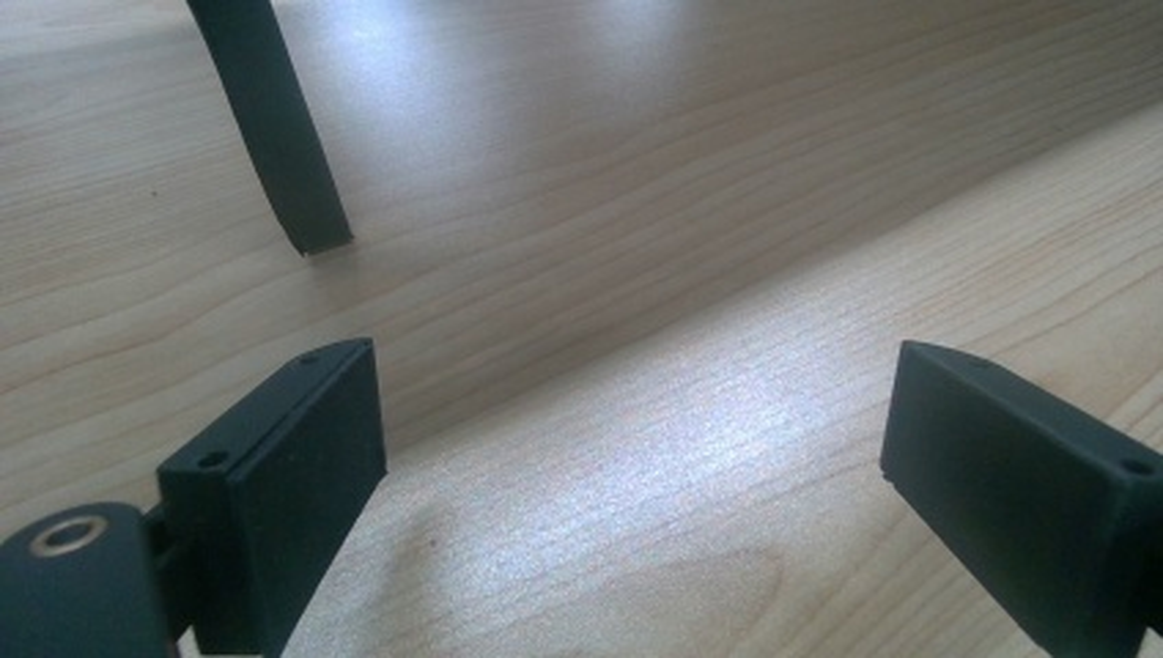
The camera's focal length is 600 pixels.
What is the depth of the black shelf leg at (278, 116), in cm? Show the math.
True size ≈ 1.4 cm
Edges: (242, 131), (306, 106)
Apparent size = sqrt((306 - 242)^2 + (131 - 106)^2) = 69 px
Distance from the camera = focal length * true size / apparent size = 600 * 1.4 / 69 = 12.2 cm
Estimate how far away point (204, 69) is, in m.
0.21
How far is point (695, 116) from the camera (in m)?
0.20
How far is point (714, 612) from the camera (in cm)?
10.7
